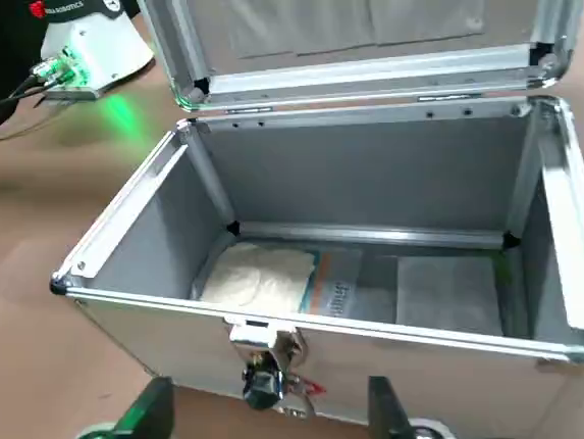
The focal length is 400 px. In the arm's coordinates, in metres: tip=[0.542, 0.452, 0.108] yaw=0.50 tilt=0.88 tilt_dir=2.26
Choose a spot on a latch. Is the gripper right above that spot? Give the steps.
Latch: pixel (271, 349)
Spot straight below the gripper: (277, 392)
Gap right in the image ≈ 0.000 m
Gap up in the image ≈ 0.011 m
Image right, in the arm's axes = (cos(yaw), sin(yaw)) = (cos(0.50), sin(0.50)) = (0.878, 0.479)
Image up, in the arm's axes = (-sin(yaw), cos(yaw)) = (-0.479, 0.878)
Move = gap right · image right + gap up · image up = 0.000 · (0.878, 0.479) + 0.011 · (-0.479, 0.878) = (-0.005, 0.010) m
New position = tip + move = (0.542, 0.452) + (-0.005, 0.010) = (0.537, 0.462) m
Distance to move = √((-0.005)² + 0.010²) = 0.011 m
Lined up (within 0.02 m)? 0.011 < 0.02, so yes
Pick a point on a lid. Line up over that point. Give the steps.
Lid: pixel (256, 55)
Spot straight below the gripper: (277, 392)
Gap right in the image ≈ -0.010 m
Gap up in the image ≈ 0.222 m
Image right, in the arm's axes = (cos(yaw), sin(yaw)) = (cos(0.50), sin(0.50)) = (0.878, 0.479)
Image up, in the arm's axes = (-sin(yaw), cos(yaw)) = (-0.479, 0.878)
Move = gap right · image right + gap up · image up = -0.010 · (0.878, 0.479) + 0.222 · (-0.479, 0.878) = (-0.115, 0.190) m
New position = tip + move = (0.542, 0.452) + (-0.115, 0.190) = (0.427, 0.642) m
Distance to move = √((-0.115)² + 0.190²) = 0.222 m
Lined up before the move (within 0.02 m)? 0.222 ≥ 0.02, so no
